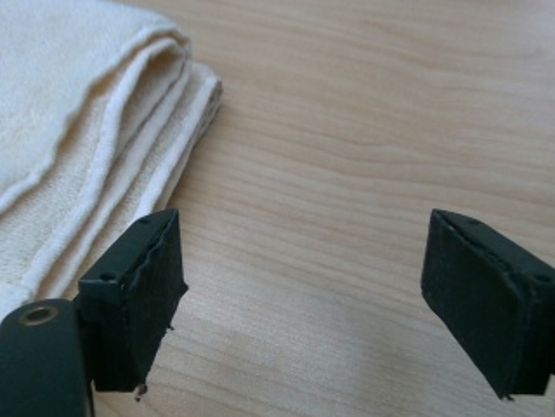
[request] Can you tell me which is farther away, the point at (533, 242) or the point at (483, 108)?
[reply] the point at (483, 108)
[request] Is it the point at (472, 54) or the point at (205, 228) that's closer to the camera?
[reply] the point at (205, 228)
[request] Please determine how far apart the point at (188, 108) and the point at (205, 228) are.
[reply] 2.1 in
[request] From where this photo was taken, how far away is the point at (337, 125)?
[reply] 7.1 in
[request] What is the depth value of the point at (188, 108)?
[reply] 6.4 in
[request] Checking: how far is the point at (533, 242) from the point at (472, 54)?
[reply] 4.5 in
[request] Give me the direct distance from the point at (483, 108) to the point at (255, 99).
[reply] 4.3 in
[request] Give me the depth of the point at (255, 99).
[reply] 7.6 in
